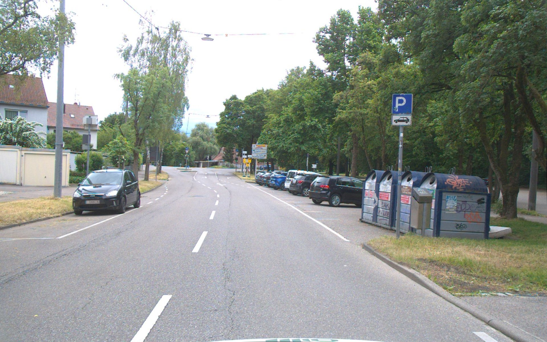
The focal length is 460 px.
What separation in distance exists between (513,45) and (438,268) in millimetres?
4112

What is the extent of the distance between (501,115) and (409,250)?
11935mm

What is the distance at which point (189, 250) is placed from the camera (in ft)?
29.9

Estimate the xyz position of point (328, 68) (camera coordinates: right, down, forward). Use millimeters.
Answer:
(3714, -7037, 34106)

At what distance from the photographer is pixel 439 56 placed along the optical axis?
14.5 meters

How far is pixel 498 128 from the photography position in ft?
64.0

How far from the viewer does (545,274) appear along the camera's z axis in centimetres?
653

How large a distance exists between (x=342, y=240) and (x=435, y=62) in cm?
720

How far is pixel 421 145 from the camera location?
3692cm

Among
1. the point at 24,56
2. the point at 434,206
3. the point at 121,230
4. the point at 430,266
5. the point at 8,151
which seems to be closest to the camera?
the point at 430,266

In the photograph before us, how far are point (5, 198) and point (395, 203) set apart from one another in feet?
57.8

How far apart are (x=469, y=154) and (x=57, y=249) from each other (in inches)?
1150

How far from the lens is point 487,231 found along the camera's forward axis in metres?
13.3

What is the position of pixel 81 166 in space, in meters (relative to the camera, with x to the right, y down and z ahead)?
(-16.62, -0.19, 38.95)

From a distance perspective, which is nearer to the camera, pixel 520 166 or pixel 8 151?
pixel 520 166

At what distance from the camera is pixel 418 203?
10.2 m

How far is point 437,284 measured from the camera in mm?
6198

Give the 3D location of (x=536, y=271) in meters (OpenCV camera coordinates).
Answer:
(3.73, 1.42, 6.65)

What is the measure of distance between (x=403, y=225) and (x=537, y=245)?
421cm

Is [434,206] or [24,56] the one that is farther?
[24,56]

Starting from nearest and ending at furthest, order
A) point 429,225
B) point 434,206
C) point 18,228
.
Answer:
point 429,225, point 434,206, point 18,228

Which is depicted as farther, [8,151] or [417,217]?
[8,151]

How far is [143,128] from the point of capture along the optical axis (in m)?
36.7
